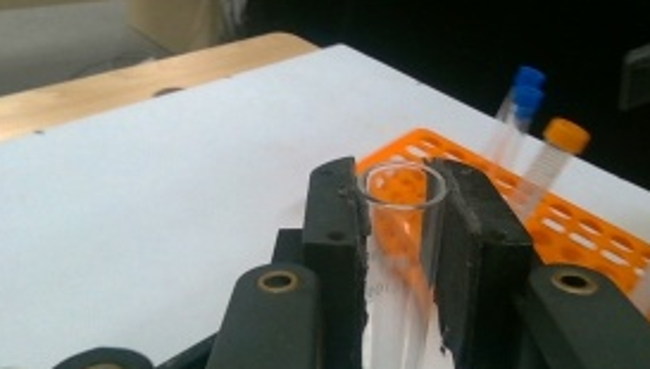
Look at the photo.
Measured from the camera, the surface at (275, 224) is 0.379 m away.
From the viewpoint of this photo, the surface at (179, 220) is 0.368 m away.
Of the surface at (227, 289) and the surface at (417, 289), the one with the larger depth is the surface at (227, 289).
